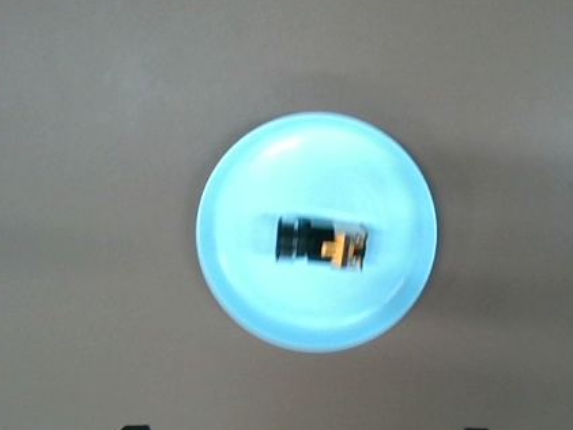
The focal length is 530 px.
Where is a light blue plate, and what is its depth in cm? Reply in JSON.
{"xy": [331, 166], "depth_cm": 40.6}
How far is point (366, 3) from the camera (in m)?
0.385
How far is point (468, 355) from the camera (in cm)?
44.8
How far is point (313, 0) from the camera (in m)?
0.385
